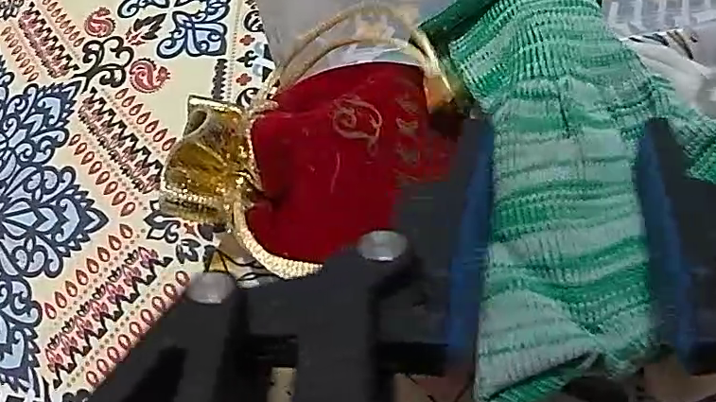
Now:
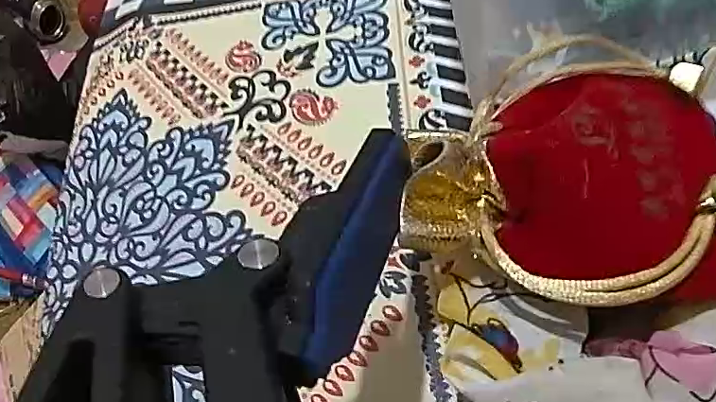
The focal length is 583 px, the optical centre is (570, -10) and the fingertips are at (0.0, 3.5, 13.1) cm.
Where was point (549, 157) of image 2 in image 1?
[302, 145]
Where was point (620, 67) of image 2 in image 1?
[413, 64]
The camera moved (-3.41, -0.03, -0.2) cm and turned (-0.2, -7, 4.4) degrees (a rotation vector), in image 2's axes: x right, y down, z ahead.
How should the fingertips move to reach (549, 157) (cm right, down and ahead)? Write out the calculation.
Match in image 1: (302, 145)
Lens distortion: too large to triangulate
Depth by eye: about 11.7 cm
Right of the camera: about -0.4 cm
Down from the camera: about 3.5 cm
Offset = (right, down, depth) - fingertips = (-0.4, 3.5, 11.7) - (0.0, 3.5, 13.1) = (-0.4, 0.0, -1.4) cm
Between the fingers? yes
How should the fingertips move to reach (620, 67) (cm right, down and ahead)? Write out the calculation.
Match in image 1: (413, 64)
Lens distortion: small
With the camera's turn undone = (413, 64) rotated by (0.2, 7, -4.4) degrees = (493, 69)
Parallax in x = 493 - 620 = -127 px
Pixels from centre = 493 - 570 = -77 px
Depth = (focal length * move right - pixels from centre * move ahead) / parallax = (583 * (-3.41) - (-77) * (-0.2)) / (-127) = (-1988.03 - 15.4) / (-127) = -2003.43 / (-127) = 15.8 cm
Right of the camera = (x - centre x) * depth / focal length = (620 - 570) * 15.8 / 583 = 1.4 cm
Down from the camera = (y - centre y) * depth / focal length = (67 - (-10)) * 15.8 / 583 = 2.1 cm
Offset = (right, down, depth) - fingertips = (1.4, 2.1, 15.8) - (0.0, 3.5, 13.1) = (1.4, -1.4, 2.7) cm
Between the fingers? no
